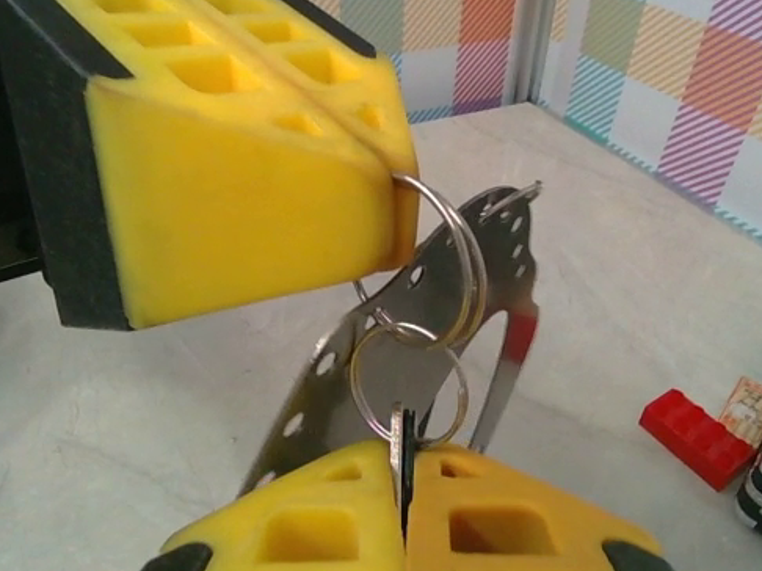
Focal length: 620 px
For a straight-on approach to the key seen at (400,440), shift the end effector 0 centimeters left and 1 centimeter up.
